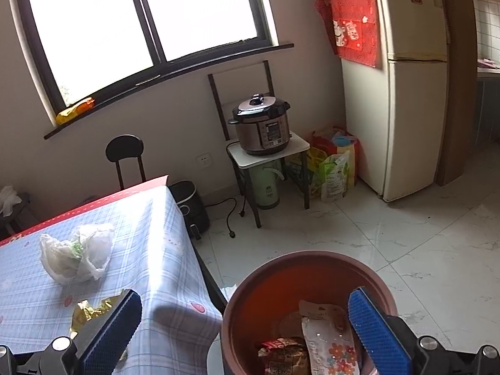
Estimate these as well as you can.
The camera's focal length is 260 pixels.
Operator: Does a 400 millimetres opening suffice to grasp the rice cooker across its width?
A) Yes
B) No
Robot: A
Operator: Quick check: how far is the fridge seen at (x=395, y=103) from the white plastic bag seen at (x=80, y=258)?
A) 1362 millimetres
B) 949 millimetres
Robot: A
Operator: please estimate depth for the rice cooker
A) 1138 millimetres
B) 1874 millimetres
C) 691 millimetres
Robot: A
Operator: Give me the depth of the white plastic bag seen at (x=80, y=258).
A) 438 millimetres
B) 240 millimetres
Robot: A
